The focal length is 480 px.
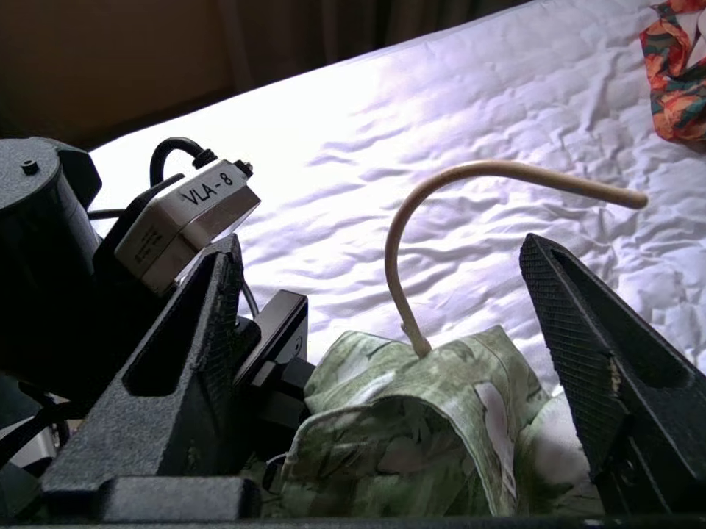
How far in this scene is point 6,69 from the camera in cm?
128.0

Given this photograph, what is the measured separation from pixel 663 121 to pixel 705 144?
7.6 cm

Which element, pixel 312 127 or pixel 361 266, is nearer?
pixel 361 266

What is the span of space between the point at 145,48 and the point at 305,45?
573 mm

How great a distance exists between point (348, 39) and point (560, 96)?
45.22 inches

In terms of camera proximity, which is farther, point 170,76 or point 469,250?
point 170,76

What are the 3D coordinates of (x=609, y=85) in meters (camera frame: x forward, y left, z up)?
(0.827, -0.449, 0.314)

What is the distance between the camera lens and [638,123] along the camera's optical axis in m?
0.792

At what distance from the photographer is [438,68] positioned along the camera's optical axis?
33.15 inches

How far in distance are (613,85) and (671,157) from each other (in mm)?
168

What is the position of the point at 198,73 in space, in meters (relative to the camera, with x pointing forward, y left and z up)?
(1.669, 0.552, 0.682)

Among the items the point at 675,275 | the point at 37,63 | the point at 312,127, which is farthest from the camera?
the point at 37,63

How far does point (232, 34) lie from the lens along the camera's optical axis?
5.363 feet

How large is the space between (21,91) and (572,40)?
1.452m

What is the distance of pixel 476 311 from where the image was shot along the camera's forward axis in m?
0.626

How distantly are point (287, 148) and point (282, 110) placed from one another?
0.082 m

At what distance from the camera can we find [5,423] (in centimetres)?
52.7

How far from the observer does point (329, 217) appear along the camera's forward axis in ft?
2.280

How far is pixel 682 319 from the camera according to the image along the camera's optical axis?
0.619m

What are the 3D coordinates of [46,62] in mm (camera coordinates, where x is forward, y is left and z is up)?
(1340, 884, 582)

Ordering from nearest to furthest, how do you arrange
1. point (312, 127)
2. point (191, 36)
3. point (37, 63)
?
point (312, 127), point (37, 63), point (191, 36)

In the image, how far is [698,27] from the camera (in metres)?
0.840

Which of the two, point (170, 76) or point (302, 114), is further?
point (170, 76)
